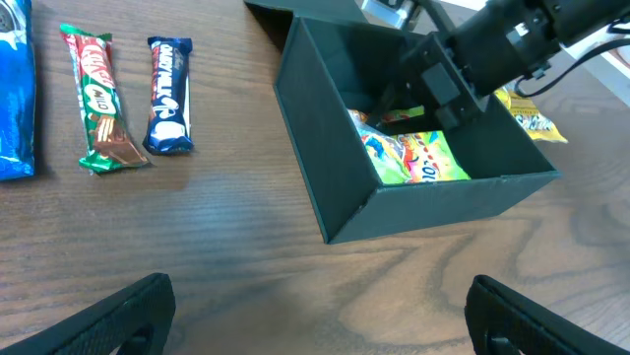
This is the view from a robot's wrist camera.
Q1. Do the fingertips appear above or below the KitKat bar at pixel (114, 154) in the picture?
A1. below

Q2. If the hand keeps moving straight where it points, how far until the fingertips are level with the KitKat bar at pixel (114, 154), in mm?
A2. 121 mm

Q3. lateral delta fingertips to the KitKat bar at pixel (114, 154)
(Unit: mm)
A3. 131 mm left

